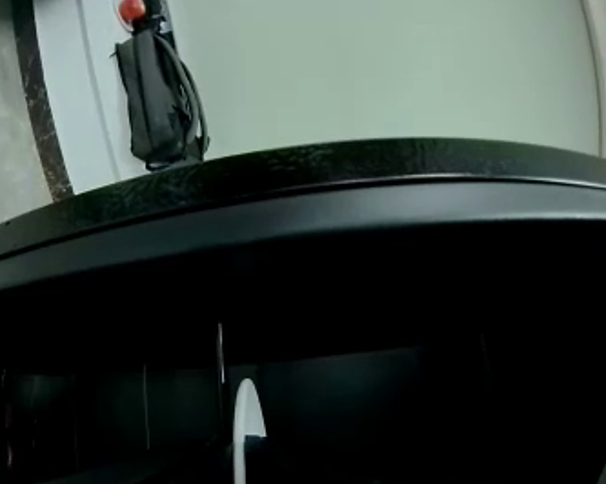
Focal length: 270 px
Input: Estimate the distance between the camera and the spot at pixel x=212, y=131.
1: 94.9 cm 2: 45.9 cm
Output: 1: 94.9 cm
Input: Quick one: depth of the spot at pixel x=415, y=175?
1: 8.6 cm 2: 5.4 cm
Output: 1: 8.6 cm
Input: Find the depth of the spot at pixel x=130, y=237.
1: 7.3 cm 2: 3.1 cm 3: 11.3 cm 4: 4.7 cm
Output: 1: 7.3 cm
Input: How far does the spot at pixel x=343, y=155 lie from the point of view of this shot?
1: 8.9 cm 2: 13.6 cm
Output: 1: 8.9 cm
